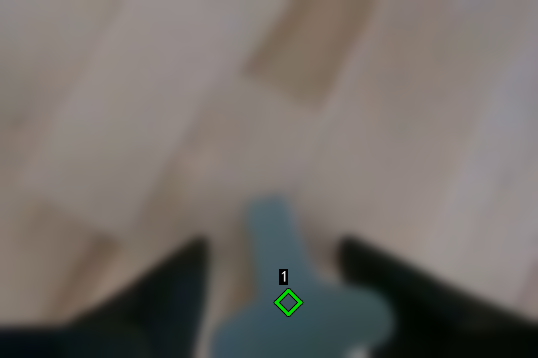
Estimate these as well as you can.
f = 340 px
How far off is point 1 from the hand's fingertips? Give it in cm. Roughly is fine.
4 cm
